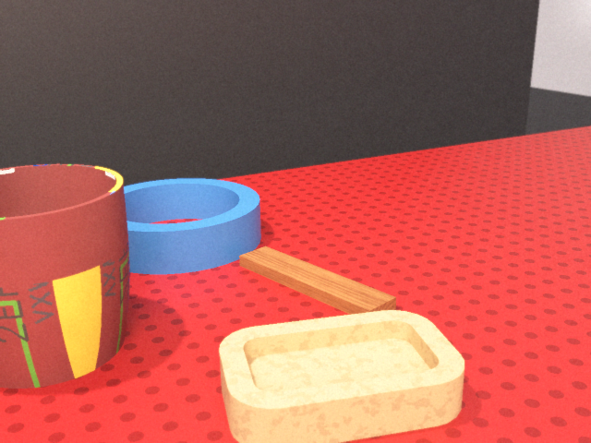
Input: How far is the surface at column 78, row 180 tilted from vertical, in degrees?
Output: 0 deg.
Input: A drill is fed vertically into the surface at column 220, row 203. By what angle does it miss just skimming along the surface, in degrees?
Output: 0 deg.
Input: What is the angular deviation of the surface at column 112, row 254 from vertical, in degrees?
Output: 2 deg.
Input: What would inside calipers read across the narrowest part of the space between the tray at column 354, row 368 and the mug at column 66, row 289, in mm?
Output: 46 millimetres.
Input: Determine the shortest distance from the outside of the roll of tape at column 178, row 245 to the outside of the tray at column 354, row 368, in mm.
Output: 98 millimetres.
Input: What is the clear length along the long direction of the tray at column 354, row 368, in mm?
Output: 66 millimetres.
